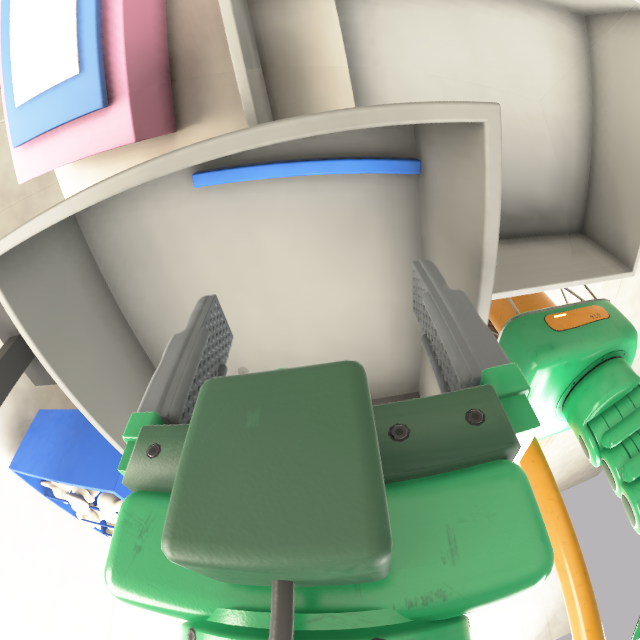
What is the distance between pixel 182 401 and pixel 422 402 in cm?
7.7

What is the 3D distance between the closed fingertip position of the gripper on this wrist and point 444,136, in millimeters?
127

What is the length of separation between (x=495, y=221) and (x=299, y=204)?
6.36 inches

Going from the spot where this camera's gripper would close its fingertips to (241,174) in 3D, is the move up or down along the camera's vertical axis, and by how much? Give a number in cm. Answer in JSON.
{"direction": "up", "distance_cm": 10.2}

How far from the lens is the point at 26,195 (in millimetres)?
722

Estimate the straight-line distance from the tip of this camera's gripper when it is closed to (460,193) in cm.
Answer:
10.5

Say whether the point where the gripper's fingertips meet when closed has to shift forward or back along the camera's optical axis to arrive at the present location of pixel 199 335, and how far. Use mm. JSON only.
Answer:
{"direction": "back", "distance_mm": 30}

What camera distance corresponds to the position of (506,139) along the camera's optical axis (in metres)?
0.33

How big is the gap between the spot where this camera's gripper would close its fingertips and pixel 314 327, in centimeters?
17.5

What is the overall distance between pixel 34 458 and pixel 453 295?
95.7 cm

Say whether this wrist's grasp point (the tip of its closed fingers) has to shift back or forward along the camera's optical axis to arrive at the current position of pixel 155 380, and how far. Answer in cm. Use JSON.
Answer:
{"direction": "back", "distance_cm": 5.0}

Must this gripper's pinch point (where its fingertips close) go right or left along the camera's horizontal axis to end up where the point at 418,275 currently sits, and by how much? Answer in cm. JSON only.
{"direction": "right", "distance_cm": 4.5}

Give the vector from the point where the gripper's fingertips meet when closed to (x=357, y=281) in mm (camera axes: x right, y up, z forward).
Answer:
(37, 27, 143)

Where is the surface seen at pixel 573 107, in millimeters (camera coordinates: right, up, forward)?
(359, 301, 287)

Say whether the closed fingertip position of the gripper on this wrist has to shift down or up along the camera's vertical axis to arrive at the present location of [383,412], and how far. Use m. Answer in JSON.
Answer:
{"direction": "down", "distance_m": 0.031}

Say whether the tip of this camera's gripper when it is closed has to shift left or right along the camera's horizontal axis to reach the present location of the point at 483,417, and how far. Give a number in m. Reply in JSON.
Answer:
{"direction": "right", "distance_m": 0.038}

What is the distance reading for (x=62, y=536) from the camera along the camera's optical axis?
641 millimetres

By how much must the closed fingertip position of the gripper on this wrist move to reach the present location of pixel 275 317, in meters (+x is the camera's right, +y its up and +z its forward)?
(-0.043, -0.007, 0.166)

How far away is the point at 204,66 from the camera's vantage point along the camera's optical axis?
25.8 cm

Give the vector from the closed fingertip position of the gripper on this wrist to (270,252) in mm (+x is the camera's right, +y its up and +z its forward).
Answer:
(-42, 50, 123)
